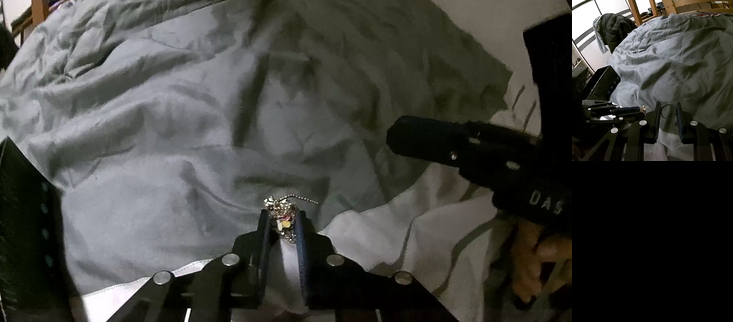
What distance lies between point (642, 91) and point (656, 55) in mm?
115

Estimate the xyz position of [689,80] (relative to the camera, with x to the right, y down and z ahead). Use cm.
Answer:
(7.1, 0.0, 17.1)

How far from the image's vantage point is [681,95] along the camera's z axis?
0.518 ft

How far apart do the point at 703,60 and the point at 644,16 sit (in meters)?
1.83

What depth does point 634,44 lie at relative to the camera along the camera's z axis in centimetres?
44.8

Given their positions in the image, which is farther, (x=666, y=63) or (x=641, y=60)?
(x=641, y=60)

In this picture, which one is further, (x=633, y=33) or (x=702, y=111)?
(x=633, y=33)

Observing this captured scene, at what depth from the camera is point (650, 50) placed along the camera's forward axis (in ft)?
0.97

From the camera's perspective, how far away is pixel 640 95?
8.12 inches

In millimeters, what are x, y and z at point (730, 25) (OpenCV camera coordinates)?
(276, -212, 213)

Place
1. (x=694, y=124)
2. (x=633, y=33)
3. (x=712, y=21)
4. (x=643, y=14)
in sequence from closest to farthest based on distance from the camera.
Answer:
(x=694, y=124), (x=712, y=21), (x=633, y=33), (x=643, y=14)

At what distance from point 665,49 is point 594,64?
199.8 centimetres

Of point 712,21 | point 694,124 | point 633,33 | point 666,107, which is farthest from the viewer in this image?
point 633,33

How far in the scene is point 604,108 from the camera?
169 mm

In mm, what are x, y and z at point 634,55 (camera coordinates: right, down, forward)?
(-74, -100, 363)

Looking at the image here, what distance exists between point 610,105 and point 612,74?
15.2 cm

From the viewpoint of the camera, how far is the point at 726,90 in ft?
0.39

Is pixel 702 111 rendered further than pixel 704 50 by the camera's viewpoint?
No

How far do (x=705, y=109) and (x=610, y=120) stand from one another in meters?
0.15

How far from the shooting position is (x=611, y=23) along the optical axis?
1.09 m

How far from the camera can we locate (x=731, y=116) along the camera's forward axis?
8.9 centimetres

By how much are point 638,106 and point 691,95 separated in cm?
10.5

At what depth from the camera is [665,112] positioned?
0.496 ft
